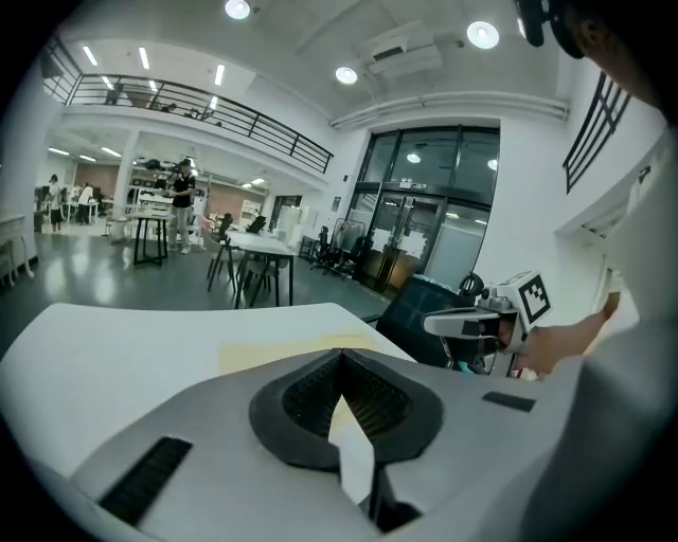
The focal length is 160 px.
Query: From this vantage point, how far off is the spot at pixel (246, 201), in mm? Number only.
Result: 6323
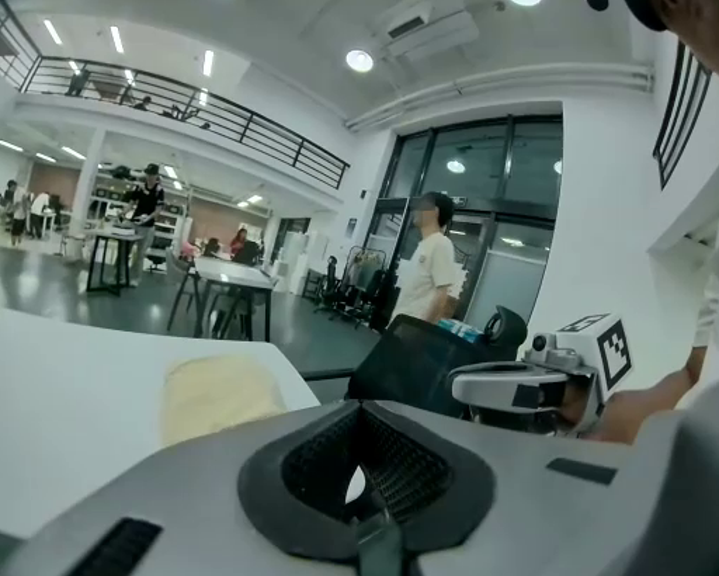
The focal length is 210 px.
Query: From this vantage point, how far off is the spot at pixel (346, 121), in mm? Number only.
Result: 4953
